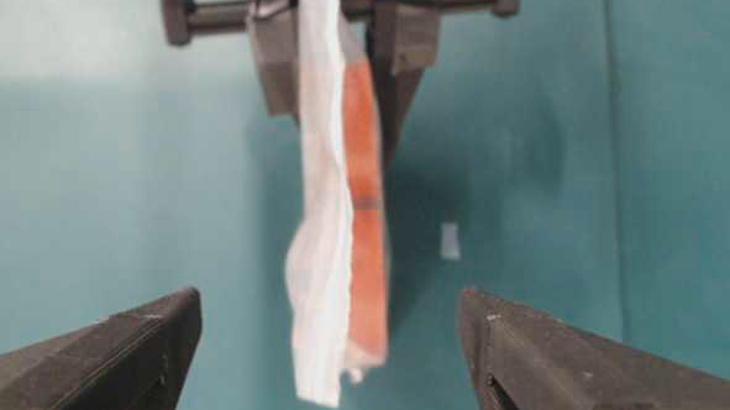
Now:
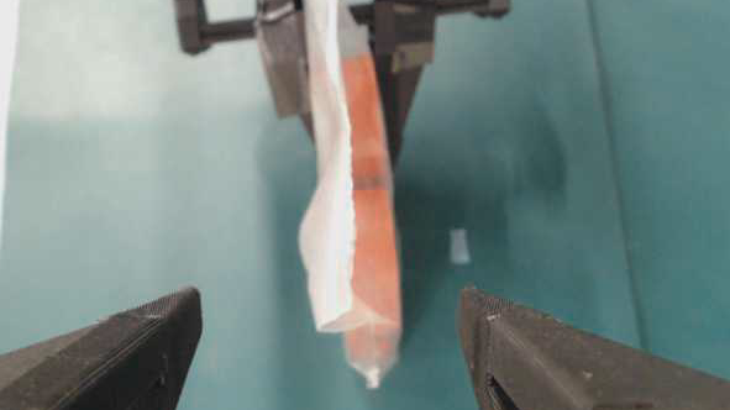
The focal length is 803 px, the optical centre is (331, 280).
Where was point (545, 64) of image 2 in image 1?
[551, 47]
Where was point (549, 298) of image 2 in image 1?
[538, 298]
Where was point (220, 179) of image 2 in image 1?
[208, 160]
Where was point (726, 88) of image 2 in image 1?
out of view
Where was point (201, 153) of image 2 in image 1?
[189, 131]
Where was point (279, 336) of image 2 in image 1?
[267, 328]
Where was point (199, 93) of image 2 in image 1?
[187, 64]
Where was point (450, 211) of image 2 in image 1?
[444, 204]
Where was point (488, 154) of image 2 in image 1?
[486, 144]
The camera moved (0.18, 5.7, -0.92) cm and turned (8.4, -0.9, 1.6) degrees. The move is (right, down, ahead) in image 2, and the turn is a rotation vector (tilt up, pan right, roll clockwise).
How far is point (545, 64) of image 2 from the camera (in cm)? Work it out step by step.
Same point in image 1: (551, 47)
Lens distortion: small
Without the rotation = (551, 47) rotated by (-8.4, 0.9, -1.6) degrees = (553, 164)
Disparity in y = 164 - 64 = 100 px
Pixels from centre = 164 - 280 = -116 px
Depth = (focal length × move down - pixels from centre × move ahead) / disparity = (803 × 5.7 - (-116) × (-0.92)) / 100 = (4577.1 - 106.72) / 100 = 4470.38 / 100 = 44.7 cm
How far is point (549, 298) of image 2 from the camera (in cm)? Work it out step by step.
Same point in image 1: (538, 298)
Lens distortion: small
Without the rotation = (538, 298) rotated by (-8.4, 0.9, -1.6) degrees = (557, 411)
Disparity in y = 411 - 298 = 113 px
Pixels from centre = 411 - 280 = 131 px
Depth = (focal length × move down - pixels from centre × move ahead) / disparity = (803 × 5.7 - 131 × (-0.92)) / 113 = (4577.1 - (-120.52)) / 113 = 4697.62 / 113 = 41.6 cm
